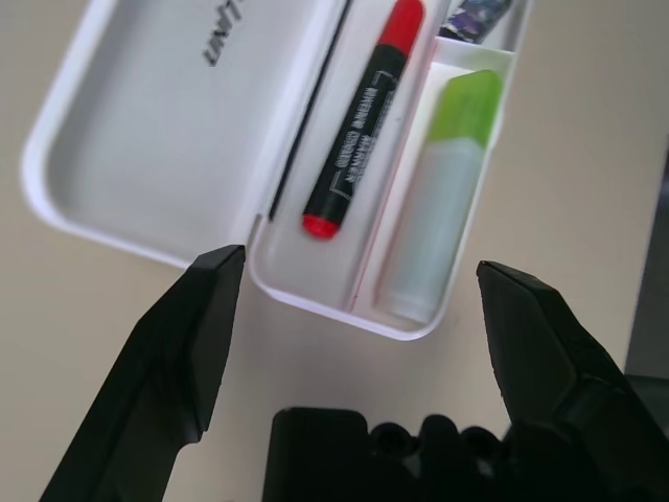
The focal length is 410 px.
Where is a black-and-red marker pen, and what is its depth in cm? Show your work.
Position in the image: (349, 156)
Opposite edges: (348, 110), (382, 125)
Apparent size = √((382 - 348)² + (125 - 110)²) = 37 px
Physical size ≈ 1.6 cm
Depth = focal length × physical size / apparent size = 410 × 1.6 / 37 = 17.7 cm
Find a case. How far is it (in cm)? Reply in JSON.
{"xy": [182, 107], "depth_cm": 14.5}
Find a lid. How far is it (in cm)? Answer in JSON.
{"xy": [159, 145], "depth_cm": 14.1}
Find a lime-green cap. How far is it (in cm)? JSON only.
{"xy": [467, 101], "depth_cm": 17.9}
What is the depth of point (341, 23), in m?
0.203
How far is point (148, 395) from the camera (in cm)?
7.2
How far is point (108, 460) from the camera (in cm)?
6.0
